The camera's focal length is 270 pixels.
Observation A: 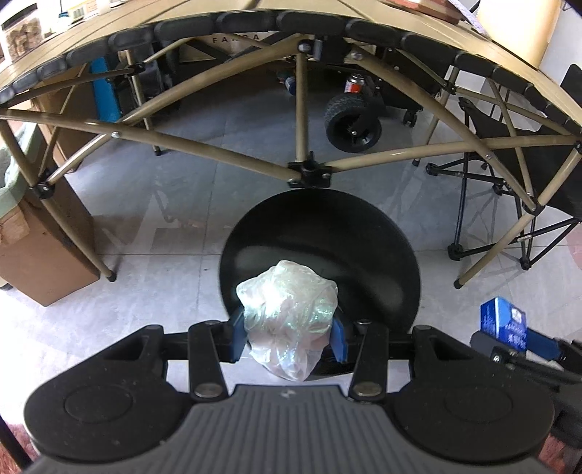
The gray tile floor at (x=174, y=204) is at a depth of 658 millimetres.
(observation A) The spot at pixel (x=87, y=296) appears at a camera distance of 506 millimetres.
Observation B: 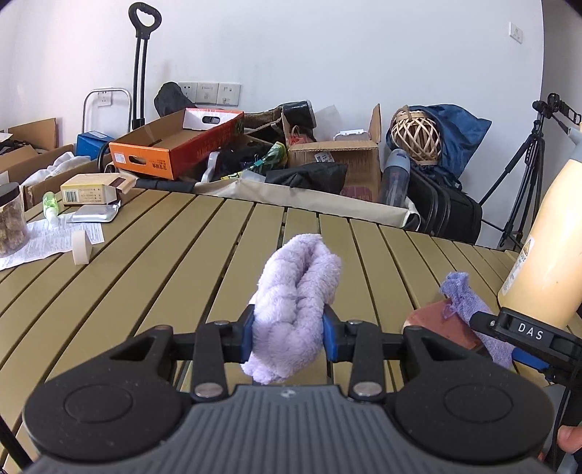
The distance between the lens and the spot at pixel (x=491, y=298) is 341 millimetres.
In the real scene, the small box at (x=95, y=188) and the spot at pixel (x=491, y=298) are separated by 717 millimetres, point to point.
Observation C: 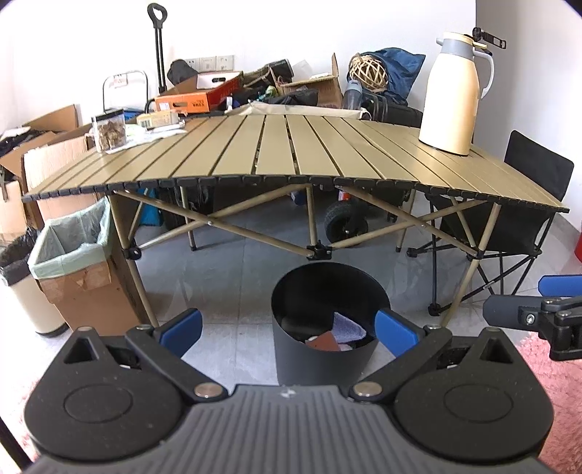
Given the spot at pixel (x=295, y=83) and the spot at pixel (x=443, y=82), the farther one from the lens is the spot at pixel (x=295, y=83).
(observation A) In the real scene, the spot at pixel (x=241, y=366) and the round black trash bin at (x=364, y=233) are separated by 330 millimetres, point to point.
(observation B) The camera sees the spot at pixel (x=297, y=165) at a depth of 692 millimetres.
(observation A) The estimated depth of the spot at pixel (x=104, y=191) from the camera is 673 millimetres.
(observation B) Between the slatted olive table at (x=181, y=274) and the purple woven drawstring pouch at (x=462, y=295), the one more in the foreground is the purple woven drawstring pouch.
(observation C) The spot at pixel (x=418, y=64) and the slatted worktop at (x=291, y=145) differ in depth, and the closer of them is the slatted worktop at (x=291, y=145).
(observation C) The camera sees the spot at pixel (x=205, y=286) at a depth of 876 millimetres.
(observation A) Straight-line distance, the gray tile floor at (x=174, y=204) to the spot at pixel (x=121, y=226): 160 millimetres.
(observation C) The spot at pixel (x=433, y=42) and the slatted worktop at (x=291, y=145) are 1371 millimetres apart.
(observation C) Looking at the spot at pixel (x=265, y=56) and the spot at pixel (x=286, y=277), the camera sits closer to the spot at pixel (x=286, y=277).
